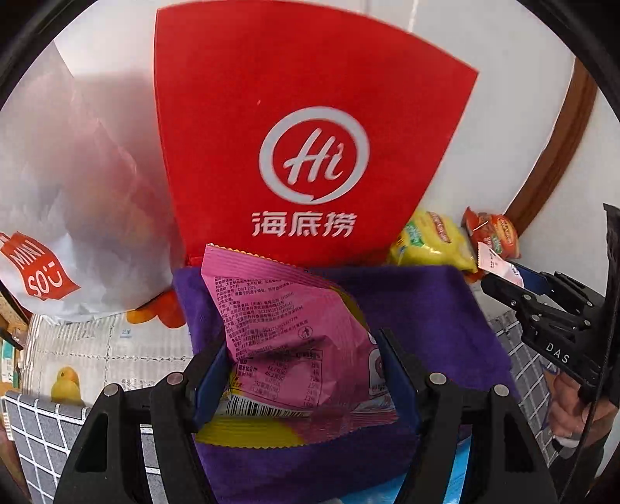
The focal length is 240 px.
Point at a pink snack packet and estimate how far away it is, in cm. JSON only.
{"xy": [304, 358], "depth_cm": 8.9}
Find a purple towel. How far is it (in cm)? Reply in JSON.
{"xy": [429, 307], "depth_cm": 27.2}
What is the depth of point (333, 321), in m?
0.10
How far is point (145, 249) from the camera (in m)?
0.19
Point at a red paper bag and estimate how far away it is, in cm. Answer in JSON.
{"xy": [309, 125], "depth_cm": 14.1}
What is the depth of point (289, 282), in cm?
10.7
